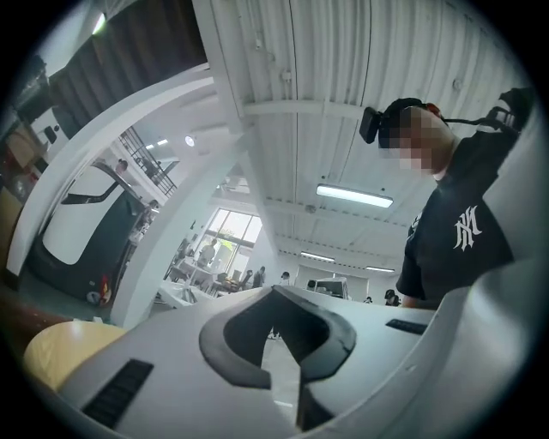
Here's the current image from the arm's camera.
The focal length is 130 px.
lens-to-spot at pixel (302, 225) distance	3.36 meters.
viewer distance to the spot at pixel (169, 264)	0.81 meters.
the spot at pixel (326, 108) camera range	0.97 meters.
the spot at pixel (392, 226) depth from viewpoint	2.18 meters.
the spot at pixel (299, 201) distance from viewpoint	2.58 meters.
